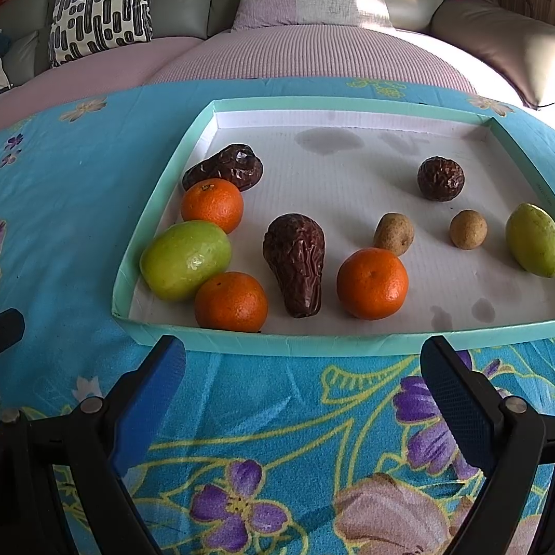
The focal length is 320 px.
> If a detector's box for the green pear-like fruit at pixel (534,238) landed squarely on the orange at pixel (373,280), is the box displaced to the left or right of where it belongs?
Left
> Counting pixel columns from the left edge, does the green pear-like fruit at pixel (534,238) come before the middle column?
No
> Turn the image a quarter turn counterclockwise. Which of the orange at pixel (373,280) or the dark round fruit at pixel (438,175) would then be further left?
The dark round fruit
